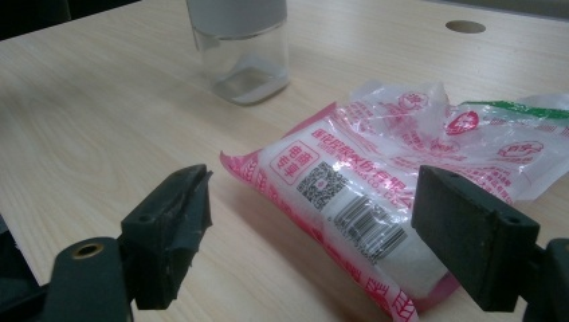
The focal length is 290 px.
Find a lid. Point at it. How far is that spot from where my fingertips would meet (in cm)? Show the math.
Where the fingertips would meet: at (307, 178), depth ≈ 11.2 cm
Lid: at (224, 18), depth ≈ 22.7 cm
Forward = object depth - fingertip depth = 22.7 - 11.2 = 11.5 cm
Right of the fingertips ≈ -5.5 cm
Down from the fingertips ≈ -11.8 cm
Distance = sqrt(forward^2 + right^2 + down^2) = sqrt(11.5^2 + (-5.5)^2 + (-11.8)^2) = 17.4 cm
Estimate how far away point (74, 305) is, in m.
0.047
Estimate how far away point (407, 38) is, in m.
0.381
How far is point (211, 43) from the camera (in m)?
0.252
